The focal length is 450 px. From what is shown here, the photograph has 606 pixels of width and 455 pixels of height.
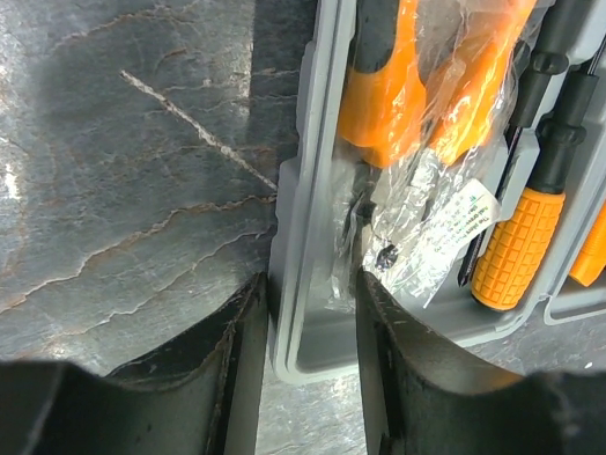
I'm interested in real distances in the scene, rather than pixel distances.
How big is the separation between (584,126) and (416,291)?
8.2 centimetres

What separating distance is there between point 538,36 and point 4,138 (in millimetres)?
149

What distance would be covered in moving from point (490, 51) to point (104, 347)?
147 millimetres

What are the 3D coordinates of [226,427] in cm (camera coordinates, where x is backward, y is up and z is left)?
(-7.5, -3.3, 1.3)

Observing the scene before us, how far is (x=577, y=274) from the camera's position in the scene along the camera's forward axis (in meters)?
0.192

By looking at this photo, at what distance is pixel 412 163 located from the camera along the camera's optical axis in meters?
0.130

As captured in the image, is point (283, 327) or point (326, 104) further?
point (283, 327)

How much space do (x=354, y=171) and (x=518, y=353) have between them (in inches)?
7.61

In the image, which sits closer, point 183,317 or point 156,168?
point 156,168

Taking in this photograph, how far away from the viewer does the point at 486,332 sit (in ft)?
0.617

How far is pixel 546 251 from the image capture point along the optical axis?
18.0 cm

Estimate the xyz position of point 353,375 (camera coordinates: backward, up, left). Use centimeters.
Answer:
(-20.9, -6.8, -2.3)

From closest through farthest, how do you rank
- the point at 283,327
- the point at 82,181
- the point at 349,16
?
1. the point at 349,16
2. the point at 82,181
3. the point at 283,327

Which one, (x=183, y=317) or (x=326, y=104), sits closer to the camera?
(x=326, y=104)

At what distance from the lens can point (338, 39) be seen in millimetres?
101

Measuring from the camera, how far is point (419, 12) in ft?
0.354

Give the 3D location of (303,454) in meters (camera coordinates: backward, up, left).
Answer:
(-0.226, -0.113, 0.000)

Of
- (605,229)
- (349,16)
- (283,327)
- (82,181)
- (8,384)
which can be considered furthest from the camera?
(605,229)

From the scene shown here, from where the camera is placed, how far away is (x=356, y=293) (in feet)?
0.459

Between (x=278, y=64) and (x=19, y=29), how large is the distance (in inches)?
2.38

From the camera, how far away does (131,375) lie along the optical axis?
0.071 metres

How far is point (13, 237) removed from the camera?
12.1 cm

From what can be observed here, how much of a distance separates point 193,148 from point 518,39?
100 mm
